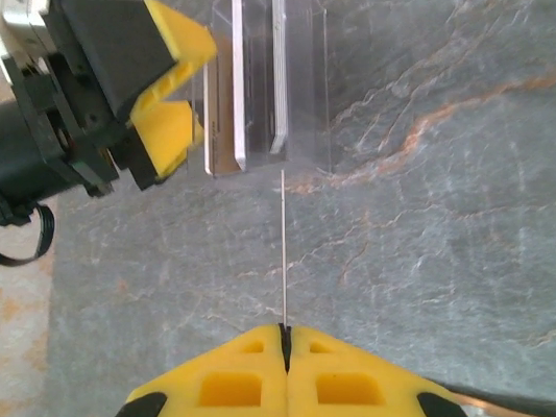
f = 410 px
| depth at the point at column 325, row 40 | 24.1 cm. |
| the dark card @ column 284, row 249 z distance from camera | 26.1 cm. |
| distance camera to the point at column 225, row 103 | 21.4 cm. |
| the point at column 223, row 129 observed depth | 21.1 cm. |
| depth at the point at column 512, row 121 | 17.5 cm. |
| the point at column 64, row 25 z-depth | 18.5 cm. |
